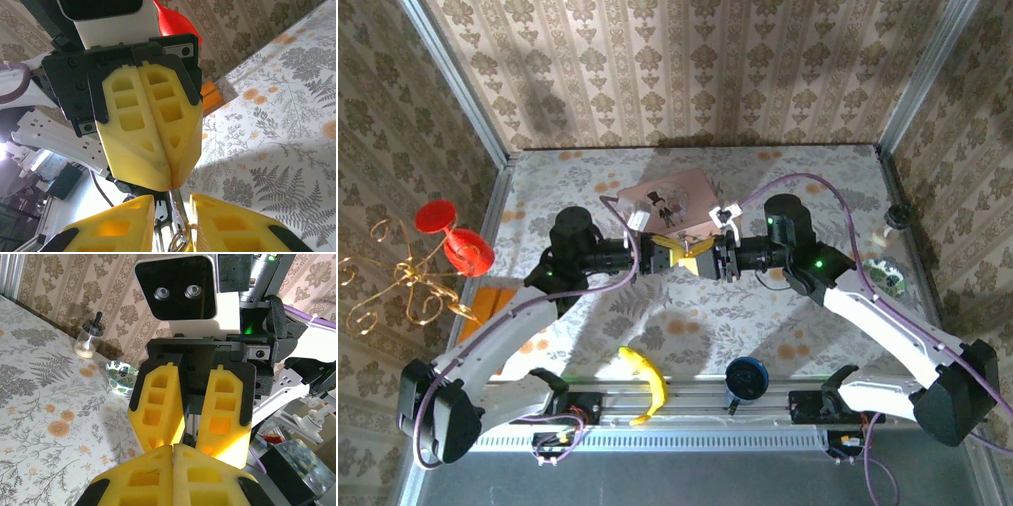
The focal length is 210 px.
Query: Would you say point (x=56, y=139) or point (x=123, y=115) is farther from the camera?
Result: Point (x=56, y=139).
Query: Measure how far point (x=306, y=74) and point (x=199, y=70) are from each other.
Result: Approx. 17.1 inches.
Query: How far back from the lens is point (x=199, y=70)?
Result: Approx. 6.0 inches.
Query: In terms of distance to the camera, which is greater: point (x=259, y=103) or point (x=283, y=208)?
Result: Point (x=259, y=103).
